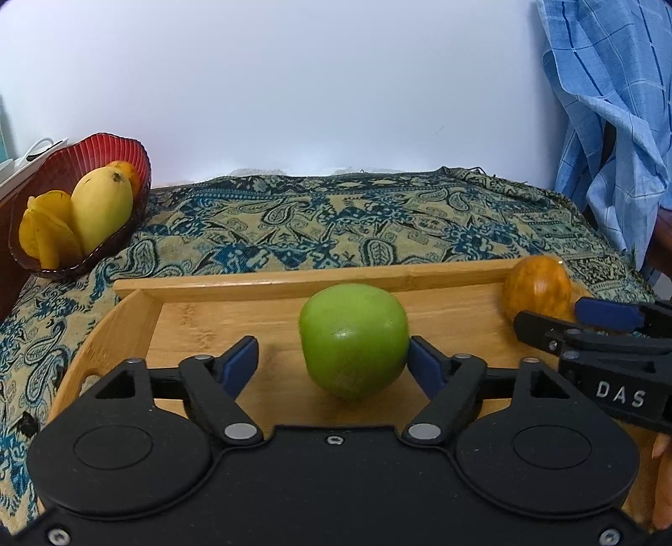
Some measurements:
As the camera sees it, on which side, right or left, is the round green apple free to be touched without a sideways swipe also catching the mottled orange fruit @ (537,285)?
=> Left.
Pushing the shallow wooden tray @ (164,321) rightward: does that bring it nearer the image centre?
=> Yes.
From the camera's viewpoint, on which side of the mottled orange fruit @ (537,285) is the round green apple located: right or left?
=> Left.
